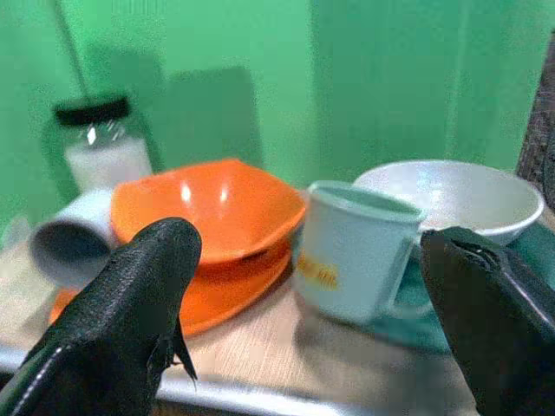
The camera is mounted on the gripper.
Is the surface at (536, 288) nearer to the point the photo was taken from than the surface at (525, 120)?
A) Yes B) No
A
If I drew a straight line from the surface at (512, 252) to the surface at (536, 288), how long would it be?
11 millimetres.
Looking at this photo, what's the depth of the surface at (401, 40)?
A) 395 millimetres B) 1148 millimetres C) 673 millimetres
A
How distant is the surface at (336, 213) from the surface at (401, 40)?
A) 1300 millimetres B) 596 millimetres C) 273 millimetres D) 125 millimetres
C
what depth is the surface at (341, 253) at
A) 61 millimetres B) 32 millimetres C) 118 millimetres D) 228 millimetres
D
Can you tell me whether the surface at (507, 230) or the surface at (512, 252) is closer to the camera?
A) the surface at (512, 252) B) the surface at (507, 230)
A
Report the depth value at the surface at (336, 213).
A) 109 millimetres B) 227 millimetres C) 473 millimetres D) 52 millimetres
B
